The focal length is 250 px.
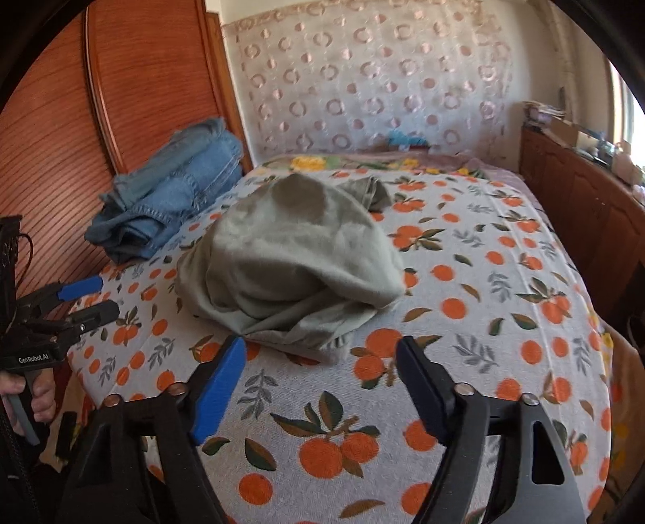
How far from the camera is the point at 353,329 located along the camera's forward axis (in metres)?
0.170

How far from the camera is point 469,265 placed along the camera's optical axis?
8.31 inches

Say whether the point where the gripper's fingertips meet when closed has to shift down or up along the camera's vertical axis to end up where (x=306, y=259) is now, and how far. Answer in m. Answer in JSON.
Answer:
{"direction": "up", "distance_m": 0.047}

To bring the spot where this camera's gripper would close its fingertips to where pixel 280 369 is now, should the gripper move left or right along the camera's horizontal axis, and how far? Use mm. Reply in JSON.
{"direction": "left", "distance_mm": 29}

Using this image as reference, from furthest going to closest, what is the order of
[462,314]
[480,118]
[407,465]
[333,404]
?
[480,118], [462,314], [333,404], [407,465]

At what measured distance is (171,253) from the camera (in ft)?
1.053

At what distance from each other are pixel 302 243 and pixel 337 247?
0.090ft

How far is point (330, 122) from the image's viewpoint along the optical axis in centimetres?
180.4

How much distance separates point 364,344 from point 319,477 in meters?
0.098

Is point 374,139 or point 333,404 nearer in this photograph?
point 333,404

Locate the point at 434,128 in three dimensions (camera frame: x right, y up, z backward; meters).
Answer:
(0.912, 1.166, -1.586)

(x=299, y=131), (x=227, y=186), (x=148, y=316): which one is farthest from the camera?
(x=299, y=131)

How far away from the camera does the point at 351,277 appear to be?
0.170m

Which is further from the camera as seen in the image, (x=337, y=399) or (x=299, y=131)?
(x=299, y=131)

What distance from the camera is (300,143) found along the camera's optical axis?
6.569 ft

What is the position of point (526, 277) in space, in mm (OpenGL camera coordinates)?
(204, -3, -184)

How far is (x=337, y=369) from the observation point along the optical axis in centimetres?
16.2

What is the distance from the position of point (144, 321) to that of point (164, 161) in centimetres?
23.2

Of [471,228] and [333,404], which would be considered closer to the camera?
[333,404]

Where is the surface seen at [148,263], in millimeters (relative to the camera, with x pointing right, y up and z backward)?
(-259, 16, -312)

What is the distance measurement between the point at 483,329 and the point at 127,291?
411 millimetres

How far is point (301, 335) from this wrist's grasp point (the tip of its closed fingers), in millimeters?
42

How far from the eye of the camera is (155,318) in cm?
22.5

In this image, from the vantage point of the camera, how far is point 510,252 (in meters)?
0.212

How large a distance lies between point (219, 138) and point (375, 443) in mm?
424

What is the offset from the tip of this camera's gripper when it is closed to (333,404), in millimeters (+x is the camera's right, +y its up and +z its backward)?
(8, -46, -14)

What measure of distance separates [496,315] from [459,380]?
7.0 centimetres
